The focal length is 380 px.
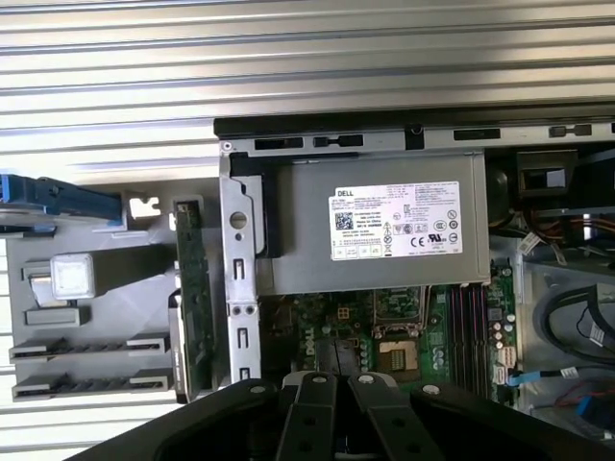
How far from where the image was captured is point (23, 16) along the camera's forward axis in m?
0.37

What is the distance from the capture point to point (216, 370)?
35.3 cm

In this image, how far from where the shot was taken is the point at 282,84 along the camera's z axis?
375mm

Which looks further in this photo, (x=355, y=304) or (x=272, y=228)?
(x=355, y=304)

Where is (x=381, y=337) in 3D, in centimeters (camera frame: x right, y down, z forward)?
(7.1, 9.9, 36.6)

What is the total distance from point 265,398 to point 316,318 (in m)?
0.27

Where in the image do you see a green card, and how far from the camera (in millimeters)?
(194, 307), 319 millimeters

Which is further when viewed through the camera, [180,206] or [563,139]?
[180,206]

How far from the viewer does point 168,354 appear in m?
0.37

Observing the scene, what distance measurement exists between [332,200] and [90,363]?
0.31 m

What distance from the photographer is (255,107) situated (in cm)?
37.6

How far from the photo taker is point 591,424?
0.34 m

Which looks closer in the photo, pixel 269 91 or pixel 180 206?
pixel 180 206

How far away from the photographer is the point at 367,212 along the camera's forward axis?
0.732 feet

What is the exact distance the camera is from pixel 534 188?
0.23m

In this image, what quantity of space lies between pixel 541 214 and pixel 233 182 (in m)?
0.27

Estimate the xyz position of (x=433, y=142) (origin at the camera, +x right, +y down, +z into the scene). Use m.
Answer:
(0.071, -0.052, 0.213)

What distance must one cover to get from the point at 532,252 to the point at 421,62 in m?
0.22
